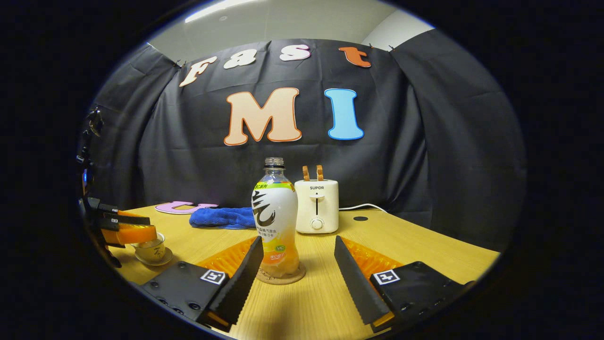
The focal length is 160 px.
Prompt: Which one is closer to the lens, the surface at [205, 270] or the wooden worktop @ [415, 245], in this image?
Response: The surface at [205, 270]

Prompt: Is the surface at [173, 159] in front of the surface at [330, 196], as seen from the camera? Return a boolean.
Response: False

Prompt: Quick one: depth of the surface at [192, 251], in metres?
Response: 0.241 m

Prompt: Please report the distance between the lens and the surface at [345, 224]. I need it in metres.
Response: 0.512 m

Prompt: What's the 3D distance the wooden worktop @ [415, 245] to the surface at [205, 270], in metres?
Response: 0.423 m

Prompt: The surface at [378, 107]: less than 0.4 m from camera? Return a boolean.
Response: False

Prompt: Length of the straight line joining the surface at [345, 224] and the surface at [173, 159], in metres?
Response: 1.051 m

